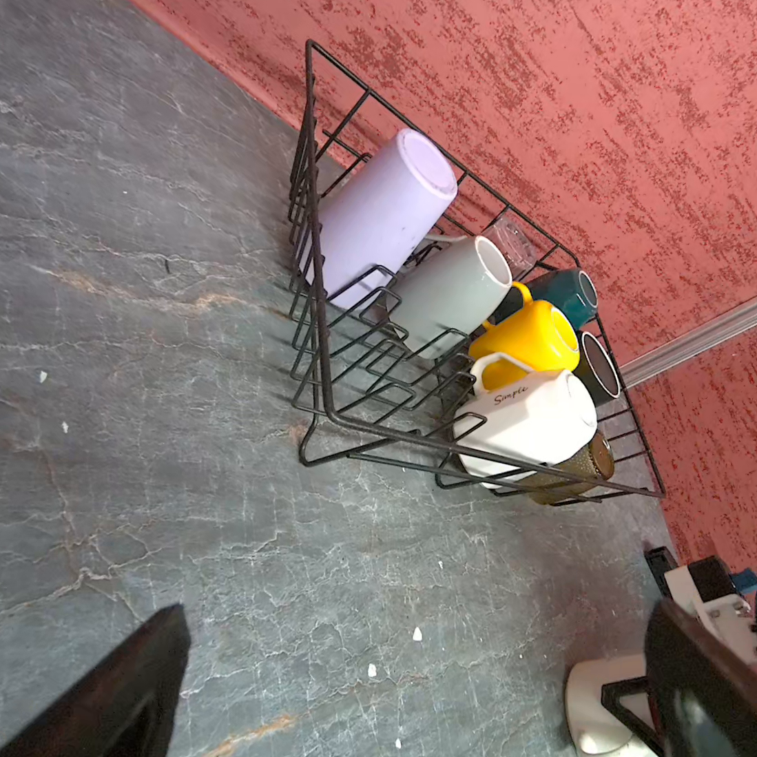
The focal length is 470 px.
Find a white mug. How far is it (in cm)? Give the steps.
Pixel: (538, 411)
Endpoints: (476, 397), (596, 429)
Size in pixels = √((596 − 476)² + (429 − 397)²) = 124 px
Real size ≈ 10.5 cm
Depth = focal length × real size ÷ size in pixels = 470 × 10.5 ÷ 124 = 39.8 cm
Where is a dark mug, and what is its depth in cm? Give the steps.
Pixel: (598, 371)
Endpoints: (579, 345), (614, 398)
Size in pixels = √((614 − 579)² + (398 − 345)²) = 64 px
Real size ≈ 6.8 cm
Depth = focal length × real size ÷ size in pixels = 470 × 6.8 ÷ 64 = 49.9 cm
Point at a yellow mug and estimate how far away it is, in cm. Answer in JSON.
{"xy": [534, 337], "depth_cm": 46.9}
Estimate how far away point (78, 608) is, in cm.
22.2
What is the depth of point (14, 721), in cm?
19.3
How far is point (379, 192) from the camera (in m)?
0.343
